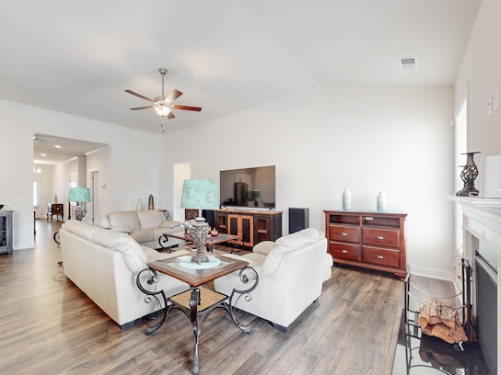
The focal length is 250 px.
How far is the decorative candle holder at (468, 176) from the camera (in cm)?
188.5
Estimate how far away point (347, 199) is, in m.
4.090
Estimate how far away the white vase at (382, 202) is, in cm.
377.7
